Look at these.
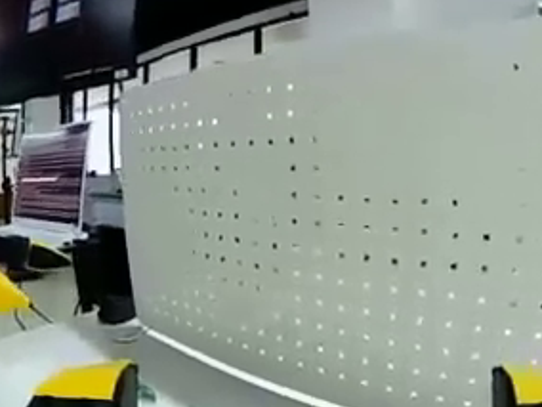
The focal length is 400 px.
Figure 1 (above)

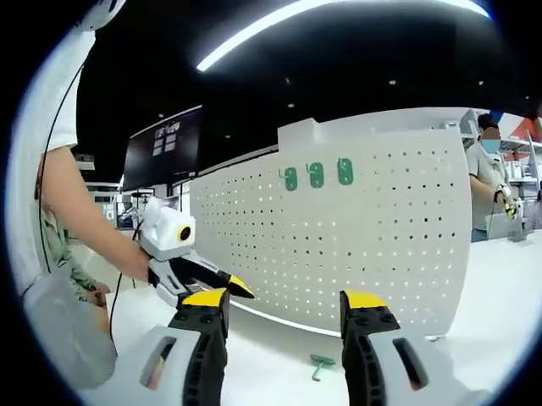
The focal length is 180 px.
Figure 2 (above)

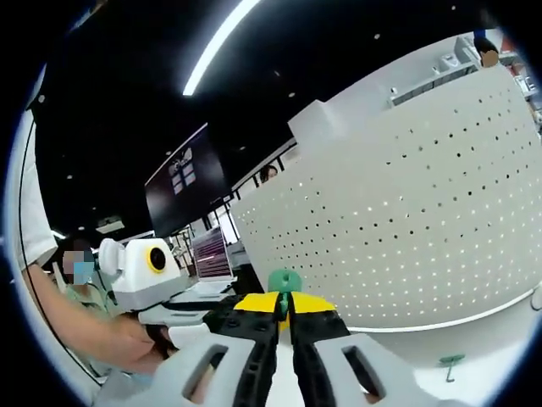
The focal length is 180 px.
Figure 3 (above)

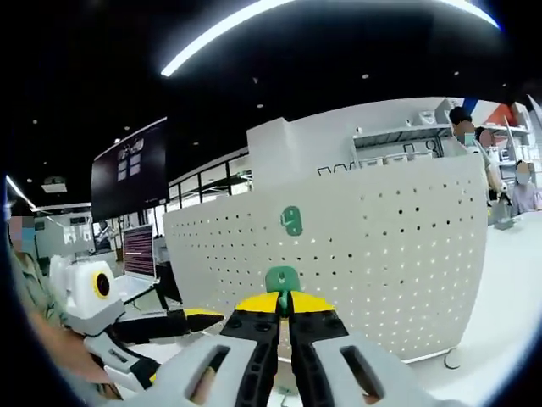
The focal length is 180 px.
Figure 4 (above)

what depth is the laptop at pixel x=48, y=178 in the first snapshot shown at 844 millimetres
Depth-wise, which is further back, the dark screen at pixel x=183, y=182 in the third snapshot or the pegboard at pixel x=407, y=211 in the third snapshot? The dark screen
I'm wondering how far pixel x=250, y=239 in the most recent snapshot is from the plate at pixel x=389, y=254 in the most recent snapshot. 222 millimetres
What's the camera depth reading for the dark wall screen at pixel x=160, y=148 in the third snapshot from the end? 709 millimetres
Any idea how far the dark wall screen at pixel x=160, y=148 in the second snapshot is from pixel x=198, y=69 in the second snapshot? 1429 millimetres
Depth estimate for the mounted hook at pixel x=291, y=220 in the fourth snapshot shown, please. 265 millimetres
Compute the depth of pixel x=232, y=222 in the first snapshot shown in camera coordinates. 442 millimetres
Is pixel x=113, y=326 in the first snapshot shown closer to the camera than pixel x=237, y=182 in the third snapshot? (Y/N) Y
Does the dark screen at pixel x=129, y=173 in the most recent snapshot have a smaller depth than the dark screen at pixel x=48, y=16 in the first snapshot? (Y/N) Y
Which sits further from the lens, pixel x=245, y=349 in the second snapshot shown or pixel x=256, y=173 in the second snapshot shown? Pixel x=256, y=173 in the second snapshot shown
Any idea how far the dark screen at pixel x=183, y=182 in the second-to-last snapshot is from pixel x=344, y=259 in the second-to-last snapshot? 715 millimetres
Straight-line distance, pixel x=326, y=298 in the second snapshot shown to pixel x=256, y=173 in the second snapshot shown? 292 millimetres
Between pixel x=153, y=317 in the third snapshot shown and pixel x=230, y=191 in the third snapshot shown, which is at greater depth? Pixel x=230, y=191 in the third snapshot shown
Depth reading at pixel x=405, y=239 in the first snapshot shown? 320 millimetres
